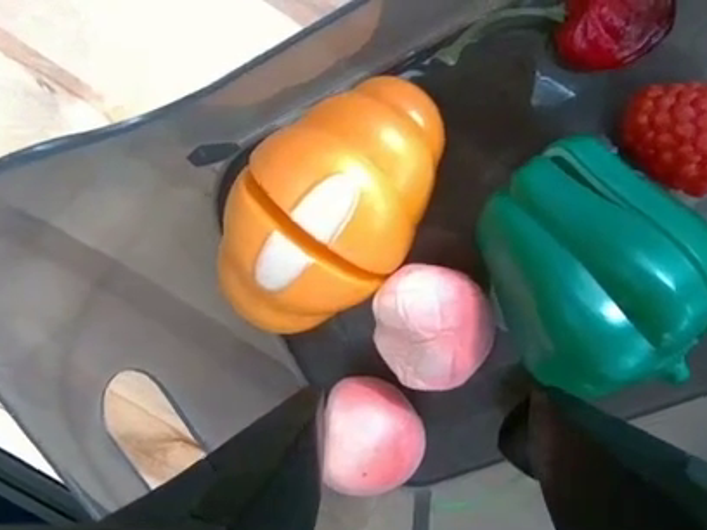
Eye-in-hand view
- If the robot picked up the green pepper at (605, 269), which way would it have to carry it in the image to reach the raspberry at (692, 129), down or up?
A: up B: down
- A
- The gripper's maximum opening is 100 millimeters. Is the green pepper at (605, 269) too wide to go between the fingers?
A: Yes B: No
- B
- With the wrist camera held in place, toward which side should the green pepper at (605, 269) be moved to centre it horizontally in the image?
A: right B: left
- B
